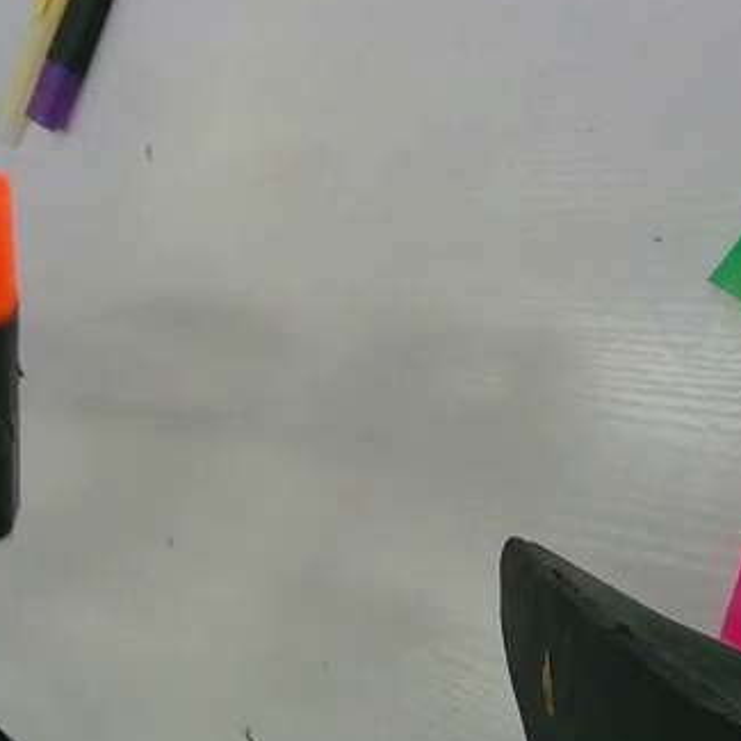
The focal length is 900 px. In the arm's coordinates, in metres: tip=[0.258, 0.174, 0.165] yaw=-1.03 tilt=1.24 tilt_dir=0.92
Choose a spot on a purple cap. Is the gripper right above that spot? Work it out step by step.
Purple cap: at (53, 99)
Where the gripper would land: (630, 584)
Offset right in the picture ≈ -0.269 m
Offset up in the picture ≈ 0.259 m
Picture right, in the arm's axes = (cos(yaw), sin(yaw)) = (cos(-1.03), sin(-1.03)) = (0.515, -0.857)
Picture up, in the arm's axes = (-sin(yaw), cos(yaw)) = (0.857, 0.515)
Move = offset right × picture right + offset up × picture up = -0.269 × (0.515, -0.857) + 0.259 × (0.857, 0.515) = (0.083, 0.364) m
Goal = tip + move = (0.258, 0.174) + (0.083, 0.364) = (0.341, 0.538) m
Length of the move = √(0.083² + 0.364²) = 0.373 m
Lined up (within 0.02 m)? 0.373 ≥ 0.02, so no
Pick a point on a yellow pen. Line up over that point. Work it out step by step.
Yellow pen: at (7, 121)
Where the gripper would land: (630, 584)
Offset right in the picture ≈ -0.333 m
Offset up in the picture ≈ 0.278 m
Picture right, in the arm's axes = (cos(yaw), sin(yaw)) = (cos(-1.03), sin(-1.03)) = (0.515, -0.857)
Picture up, in the arm's axes = (-sin(yaw), cos(yaw)) = (0.857, 0.515)
Move = offset right × picture right + offset up × picture up = -0.333 × (0.515, -0.857) + 0.278 × (0.857, 0.515) = (0.067, 0.429) m
Goal = tip + move = (0.258, 0.174) + (0.067, 0.429) = (0.325, 0.603) m
Length of the move = √(0.067² + 0.429²) = 0.434 m
Already lined up (within 0.02 m)? 0.434 ≥ 0.02, so no
